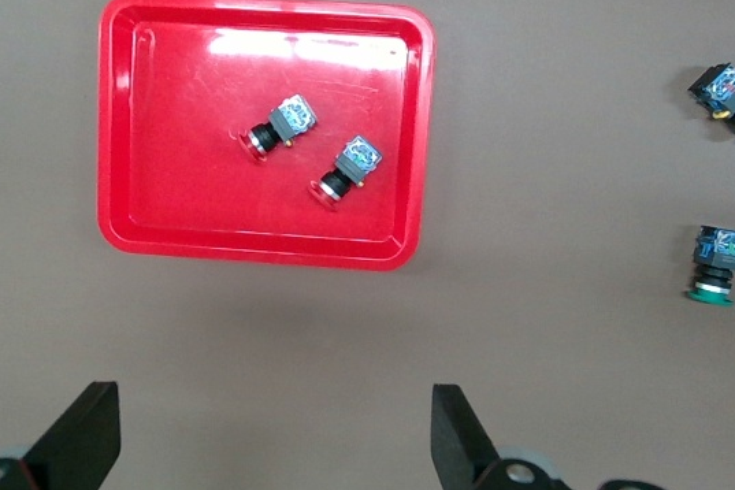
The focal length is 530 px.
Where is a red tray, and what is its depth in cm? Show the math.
Location: (144, 134)
Endpoints: (99, 118), (427, 140)
Size in the image = sqrt((427 - 99)^2 + (140 - 118)^2) = 329 px
Actual size: about 33.1 cm
Distance = focal length * actual size / size in the image = 530 * 33.1 / 329 = 53.3 cm
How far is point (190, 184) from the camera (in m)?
0.57
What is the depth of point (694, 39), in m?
0.53
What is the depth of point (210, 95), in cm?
55.3
